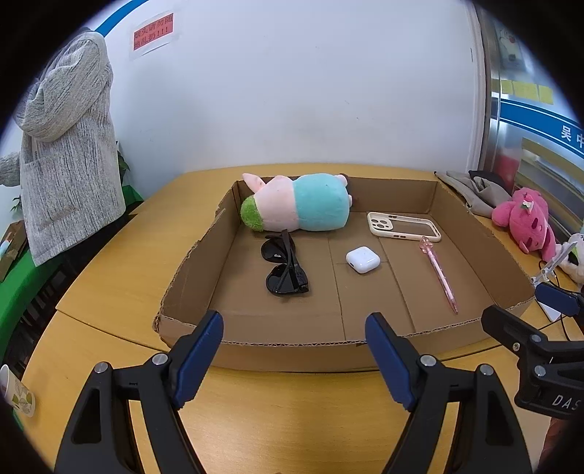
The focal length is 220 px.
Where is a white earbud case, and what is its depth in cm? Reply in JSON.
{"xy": [362, 260], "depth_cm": 30.8}
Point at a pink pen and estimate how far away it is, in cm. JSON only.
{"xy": [440, 274], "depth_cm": 28.8}
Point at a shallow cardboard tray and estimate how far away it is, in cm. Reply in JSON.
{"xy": [369, 199], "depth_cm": 43.6}
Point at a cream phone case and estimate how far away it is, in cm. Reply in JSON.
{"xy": [403, 226], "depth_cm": 39.7}
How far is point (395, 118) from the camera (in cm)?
67.2
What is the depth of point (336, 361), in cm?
17.1
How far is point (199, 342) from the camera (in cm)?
8.1
